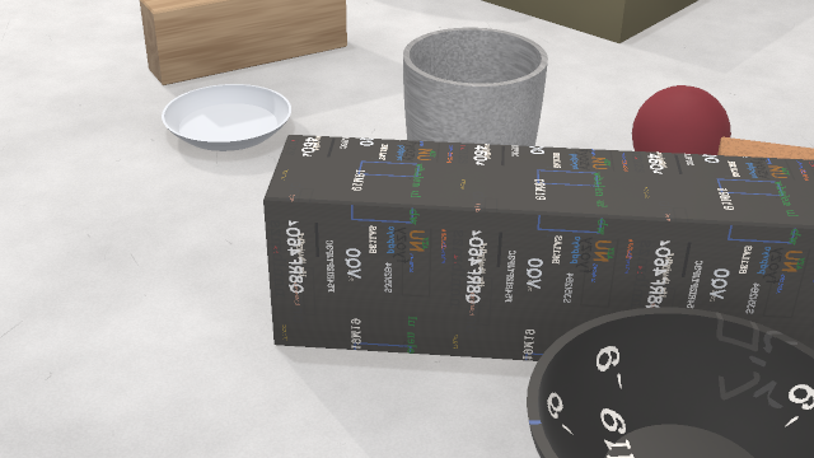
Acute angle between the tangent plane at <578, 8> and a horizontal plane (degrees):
90 deg
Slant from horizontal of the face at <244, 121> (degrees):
0 deg
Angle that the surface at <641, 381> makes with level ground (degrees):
47 deg
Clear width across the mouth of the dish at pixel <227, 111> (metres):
0.06 m
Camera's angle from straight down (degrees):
57 deg
